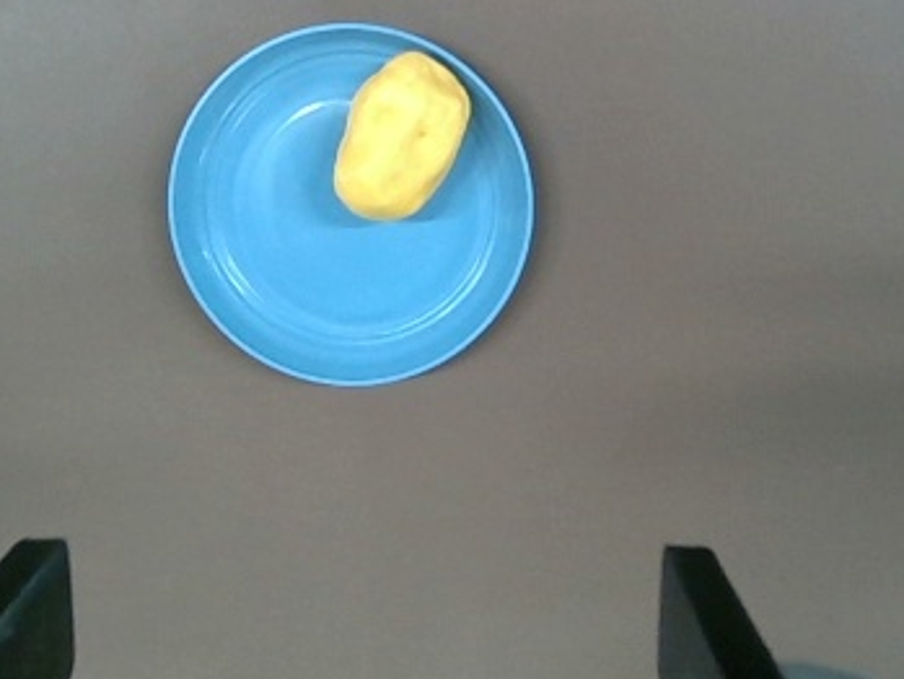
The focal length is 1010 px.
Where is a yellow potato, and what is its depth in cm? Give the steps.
Position in the image: (402, 133)
Edge pixels: (361, 216), (439, 61)
Apparent span = √((439 − 361)² + (216 − 61)²) = 174 px
Actual span ≈ 9.0 cm
Distance from the camera = focal length × actual span ÷ apparent span = 1010 × 9.0 ÷ 174 = 52.2 cm
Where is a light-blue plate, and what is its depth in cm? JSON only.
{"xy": [283, 265], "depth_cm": 56.7}
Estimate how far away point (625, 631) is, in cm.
59.5
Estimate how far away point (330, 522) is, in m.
0.594
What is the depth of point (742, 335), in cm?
57.1
